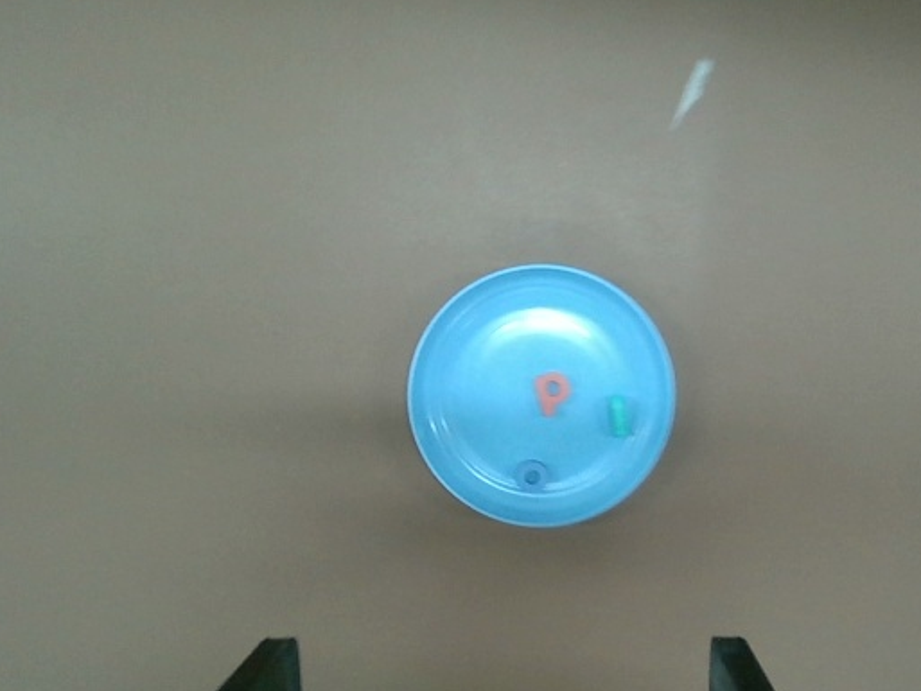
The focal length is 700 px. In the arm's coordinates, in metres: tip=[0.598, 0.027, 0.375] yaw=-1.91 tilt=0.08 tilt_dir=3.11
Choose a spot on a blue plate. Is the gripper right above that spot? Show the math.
Blue plate: pixel (543, 392)
Where the gripper would land: (526, 389)
Error right in the picture ≈ 0.014 m
Error up in the picture ≈ -0.003 m
Picture right, in the arm's axes = (cos(yaw), sin(yaw)) = (cos(-1.91), sin(-1.91)) = (-0.333, -0.943)
Picture up, in the arm's axes = (-sin(yaw), cos(yaw)) = (0.943, -0.333)
Move = error right × picture right + error up × picture up = 0.014 × (-0.333, -0.943) + (-0.003) × (0.943, -0.333) = (-0.007, -0.012) m
Target = tip + move = (0.598, 0.027) + (-0.007, -0.012) = (0.591, 0.015) m
Distance to move = √((-0.007)² + (-0.012)²) = 0.014 m
Lined up (within 0.02 m)? 0.014 < 0.02, so yes
